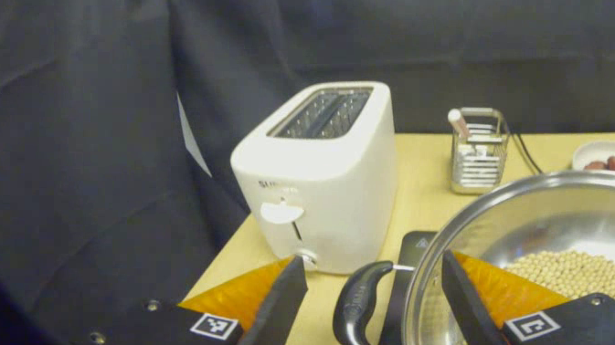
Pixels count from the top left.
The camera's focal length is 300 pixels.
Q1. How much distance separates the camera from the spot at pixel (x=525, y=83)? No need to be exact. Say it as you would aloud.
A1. forty-three centimetres

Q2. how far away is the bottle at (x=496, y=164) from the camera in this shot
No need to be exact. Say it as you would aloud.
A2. no bottle visible

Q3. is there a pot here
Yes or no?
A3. yes

